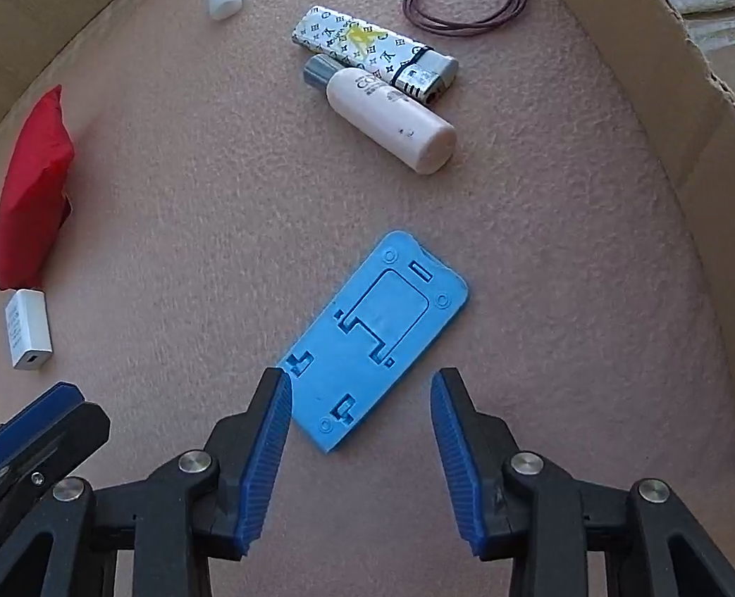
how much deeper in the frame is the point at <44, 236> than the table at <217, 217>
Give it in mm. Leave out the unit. 39
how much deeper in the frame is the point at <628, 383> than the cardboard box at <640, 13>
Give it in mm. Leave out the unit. 39
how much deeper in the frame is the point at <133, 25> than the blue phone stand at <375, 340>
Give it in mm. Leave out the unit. 110
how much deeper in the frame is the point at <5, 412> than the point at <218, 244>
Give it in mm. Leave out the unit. 81
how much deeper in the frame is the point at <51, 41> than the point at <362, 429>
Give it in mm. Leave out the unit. 148
